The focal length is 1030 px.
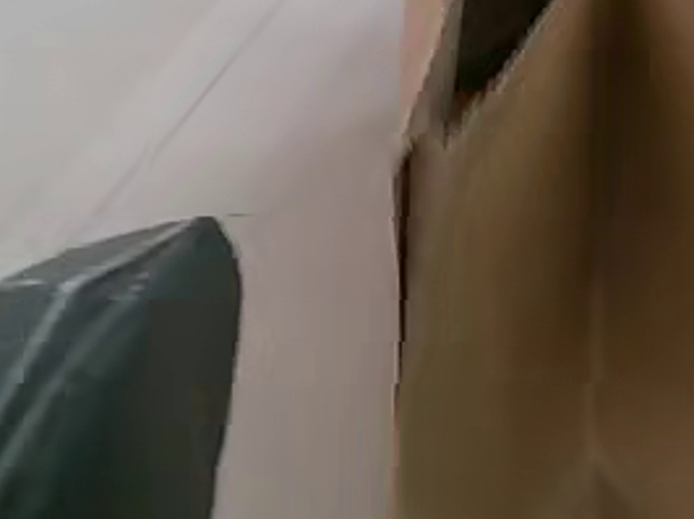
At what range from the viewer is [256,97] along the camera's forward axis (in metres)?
0.319

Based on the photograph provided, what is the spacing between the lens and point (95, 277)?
7.9cm

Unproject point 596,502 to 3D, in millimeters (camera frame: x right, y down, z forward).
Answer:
(46, 45, 190)

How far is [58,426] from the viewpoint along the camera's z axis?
0.213 feet

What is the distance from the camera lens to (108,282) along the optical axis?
77 millimetres

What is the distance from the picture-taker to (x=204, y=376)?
0.295 feet

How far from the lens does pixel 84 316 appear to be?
0.239 ft

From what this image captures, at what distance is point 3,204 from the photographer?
300 millimetres

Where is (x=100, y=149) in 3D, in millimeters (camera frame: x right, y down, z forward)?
(-71, -33, 311)

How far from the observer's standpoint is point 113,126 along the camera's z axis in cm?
31.9

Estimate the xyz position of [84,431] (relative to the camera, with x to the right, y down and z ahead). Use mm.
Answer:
(-16, 10, 66)

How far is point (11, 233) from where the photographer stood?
291mm
